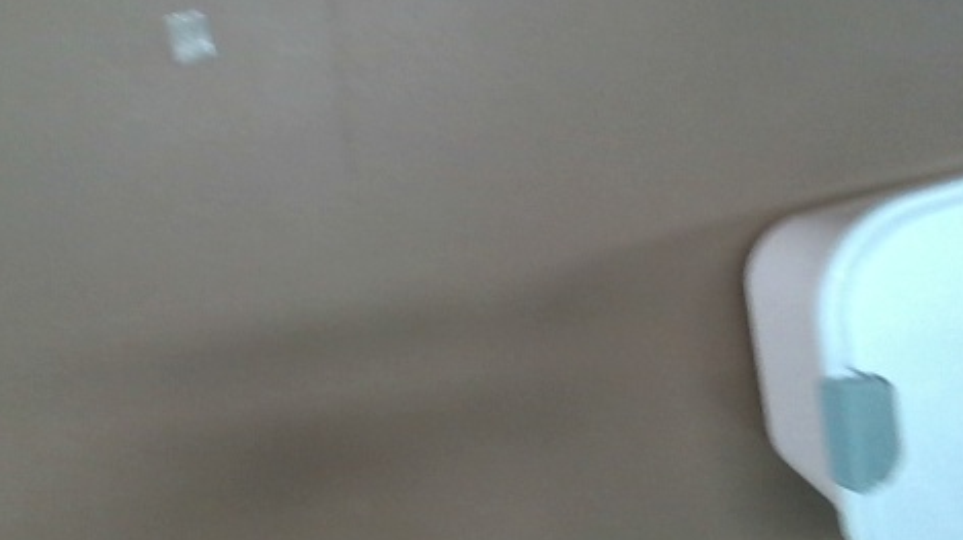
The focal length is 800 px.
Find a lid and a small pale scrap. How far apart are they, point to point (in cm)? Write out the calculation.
Lid: at (918, 290), depth ≈ 41.6 cm
Small pale scrap: at (187, 25), depth ≈ 51.2 cm
Offset across the image ≈ 44.1 cm
Depth offset = 51.2 − 41.6 = 9.6 cm
Total distance = √(offset across the image² + depth offset²) = √(44.1² + 9.6²) = 45.1 cm
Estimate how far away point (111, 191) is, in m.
0.53
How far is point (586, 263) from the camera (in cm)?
55.5
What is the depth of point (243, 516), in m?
0.58
